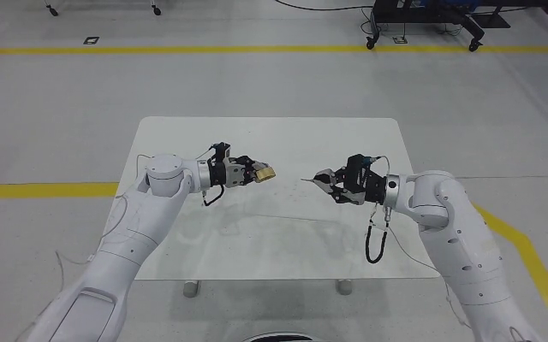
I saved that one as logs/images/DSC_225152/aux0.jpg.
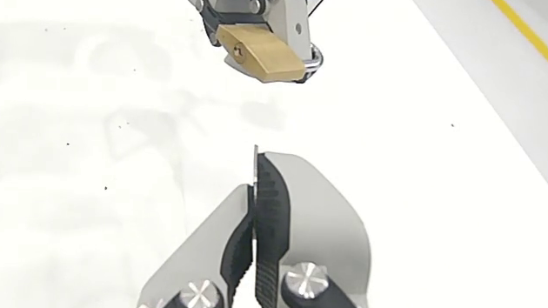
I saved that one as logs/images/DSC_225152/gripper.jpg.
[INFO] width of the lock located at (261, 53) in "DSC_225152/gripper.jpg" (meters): 0.029
